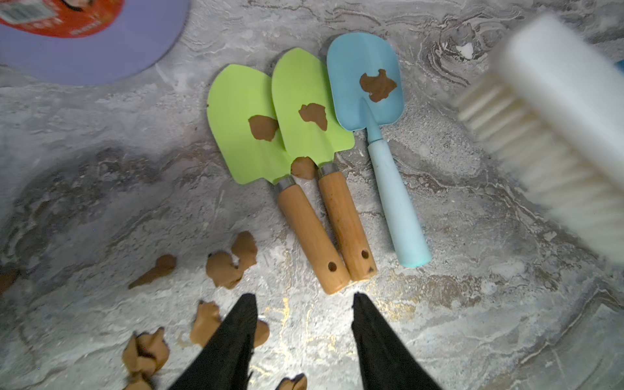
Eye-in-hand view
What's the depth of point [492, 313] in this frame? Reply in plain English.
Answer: The depth of point [492, 313] is 8.2 inches.
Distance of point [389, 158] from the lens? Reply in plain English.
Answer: Seen from the camera, point [389, 158] lies at a depth of 7.6 inches.
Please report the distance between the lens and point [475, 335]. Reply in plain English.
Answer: From the lens, point [475, 335] is about 8.0 inches away.
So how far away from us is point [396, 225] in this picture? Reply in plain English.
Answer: Along the camera's viewing axis, point [396, 225] is 7.1 inches out.
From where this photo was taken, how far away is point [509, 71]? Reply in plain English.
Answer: From the look of it, point [509, 71] is 2.7 inches from the camera.
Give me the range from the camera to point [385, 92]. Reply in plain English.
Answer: In this image, the depth of point [385, 92] is roughly 8.5 inches.
